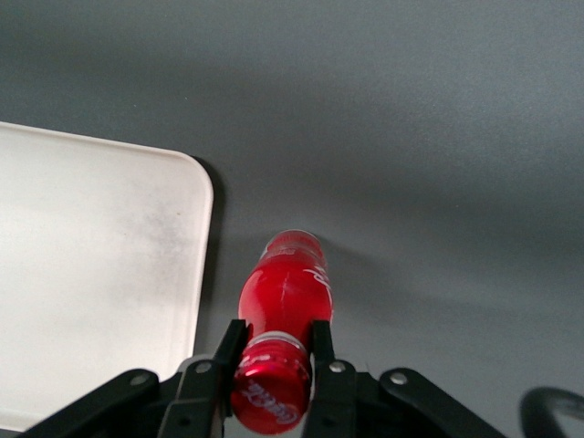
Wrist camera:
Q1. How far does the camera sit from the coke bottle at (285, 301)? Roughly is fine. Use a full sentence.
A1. The image puts the coke bottle at (285, 301) at a depth of 156 mm.

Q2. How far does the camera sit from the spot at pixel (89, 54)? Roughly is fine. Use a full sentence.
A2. The image puts the spot at pixel (89, 54) at a depth of 278 mm.

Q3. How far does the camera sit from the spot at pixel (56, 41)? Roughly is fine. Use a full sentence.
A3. The image puts the spot at pixel (56, 41) at a depth of 277 mm.

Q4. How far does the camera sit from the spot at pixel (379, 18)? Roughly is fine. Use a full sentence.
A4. The image puts the spot at pixel (379, 18) at a depth of 270 mm.

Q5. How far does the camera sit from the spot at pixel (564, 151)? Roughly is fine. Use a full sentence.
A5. The image puts the spot at pixel (564, 151) at a depth of 279 mm.

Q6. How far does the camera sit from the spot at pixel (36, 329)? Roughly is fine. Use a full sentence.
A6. The image puts the spot at pixel (36, 329) at a depth of 308 mm.

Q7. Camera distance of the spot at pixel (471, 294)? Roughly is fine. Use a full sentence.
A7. From the lens, the spot at pixel (471, 294) is about 295 mm away.

